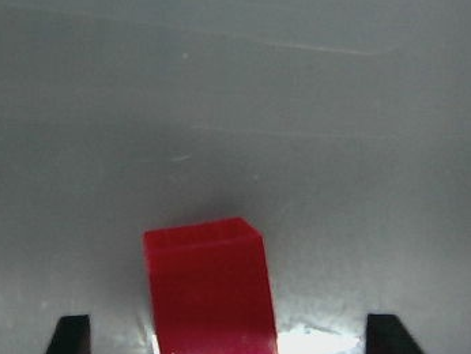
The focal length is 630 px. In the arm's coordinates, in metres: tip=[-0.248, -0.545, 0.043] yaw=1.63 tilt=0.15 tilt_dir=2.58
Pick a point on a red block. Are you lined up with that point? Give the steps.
Red block: pixel (206, 267)
Where the gripper would land: (233, 336)
Error right in the picture ~ -0.007 m
Error up in the picture ~ 0.018 m
Picture right, in the arm's axes = (cos(yaw), sin(yaw)) = (cos(1.63), sin(1.63)) = (-0.059, 0.998)
Picture up, in the arm's axes = (-sin(yaw), cos(yaw)) = (-0.998, -0.059)
Move = error right * picture right + error up * picture up = -0.007 * (-0.059, 0.998) + 0.018 * (-0.998, -0.059) = (-0.018, -0.008) m
New position = tip + move = (-0.248, -0.545) + (-0.018, -0.008) = (-0.266, -0.553) m
Length of the move = sqrt((-0.018)**2 + (-0.008)**2) = 0.01970 m
Lined up (within 0.02 m)? 0.01970 < 0.02, so yes
